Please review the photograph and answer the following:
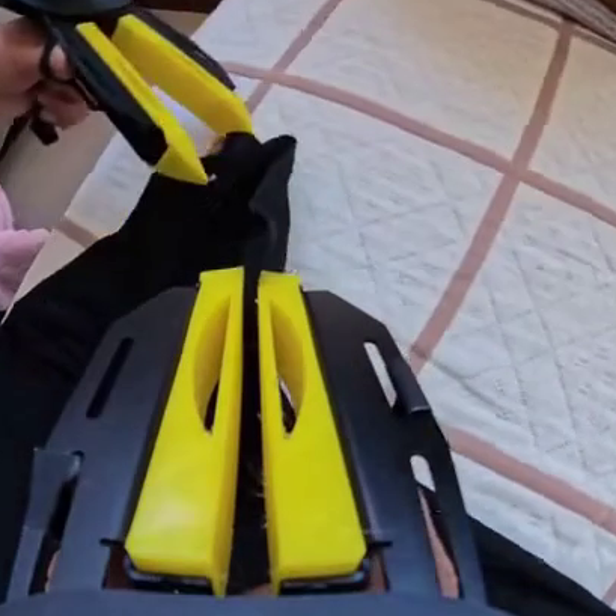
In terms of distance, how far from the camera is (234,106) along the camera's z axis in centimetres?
23.4

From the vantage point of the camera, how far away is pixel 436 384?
0.227m

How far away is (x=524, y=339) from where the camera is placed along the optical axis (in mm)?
227

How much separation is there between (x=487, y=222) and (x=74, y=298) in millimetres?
270

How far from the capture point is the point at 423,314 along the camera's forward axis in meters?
0.238

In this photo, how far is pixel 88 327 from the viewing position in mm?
245

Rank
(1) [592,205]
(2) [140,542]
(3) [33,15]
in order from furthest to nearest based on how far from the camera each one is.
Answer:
(1) [592,205] > (3) [33,15] > (2) [140,542]

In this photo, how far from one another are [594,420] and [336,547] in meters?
0.220

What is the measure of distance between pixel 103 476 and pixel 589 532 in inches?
10.13

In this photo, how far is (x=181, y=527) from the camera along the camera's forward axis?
62 millimetres

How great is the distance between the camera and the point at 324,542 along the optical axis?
63 mm

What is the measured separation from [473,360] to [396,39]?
24.8cm

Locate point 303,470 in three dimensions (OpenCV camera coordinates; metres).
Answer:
(0.000, 0.030, 0.073)

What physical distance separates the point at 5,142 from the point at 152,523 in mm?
1503

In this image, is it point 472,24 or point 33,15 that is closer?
point 33,15

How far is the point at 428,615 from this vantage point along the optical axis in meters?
0.048

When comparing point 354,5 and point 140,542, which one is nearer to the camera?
point 140,542

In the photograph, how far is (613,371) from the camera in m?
0.214

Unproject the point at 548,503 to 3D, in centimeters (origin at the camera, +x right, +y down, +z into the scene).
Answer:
(13.9, 10.6, 20.1)

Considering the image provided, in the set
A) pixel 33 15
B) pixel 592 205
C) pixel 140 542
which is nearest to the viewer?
pixel 140 542

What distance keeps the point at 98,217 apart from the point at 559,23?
42.2cm

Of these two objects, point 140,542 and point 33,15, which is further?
point 33,15

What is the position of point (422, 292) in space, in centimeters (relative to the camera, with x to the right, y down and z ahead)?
(6.7, -0.9, 24.1)
